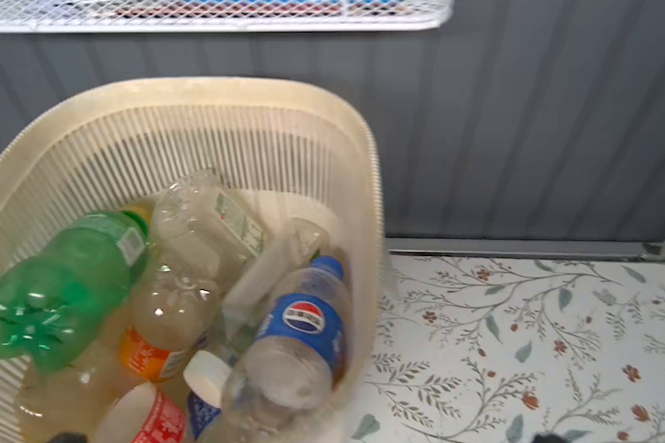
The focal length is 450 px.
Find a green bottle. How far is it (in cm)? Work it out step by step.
Pixel: (49, 303)
Opposite edges: (42, 251), (106, 316)
Span in the image = sqrt((106 - 42)^2 + (316 - 251)^2) = 91 px
Actual span: about 5.7 cm
Depth = focal length * actual span / span in the image = 450 * 5.7 / 91 = 28.2 cm
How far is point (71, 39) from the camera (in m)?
0.451
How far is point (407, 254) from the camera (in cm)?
59.4
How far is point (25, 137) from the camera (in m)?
0.308
